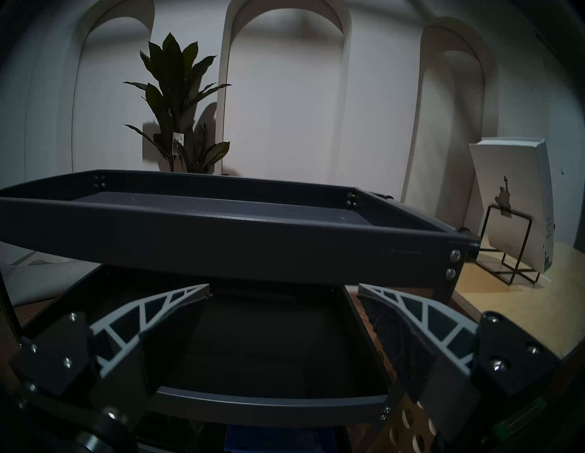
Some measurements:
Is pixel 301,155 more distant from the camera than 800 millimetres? Yes.
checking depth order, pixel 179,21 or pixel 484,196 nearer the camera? Of pixel 484,196 and pixel 179,21, the one nearer the lens is pixel 484,196.
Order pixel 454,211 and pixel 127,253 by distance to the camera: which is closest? Comparing how far pixel 454,211 and pixel 127,253 are from the camera, the nearer is pixel 127,253.
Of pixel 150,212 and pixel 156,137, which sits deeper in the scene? Comparing pixel 150,212 with pixel 156,137, the object at greater depth is pixel 156,137.
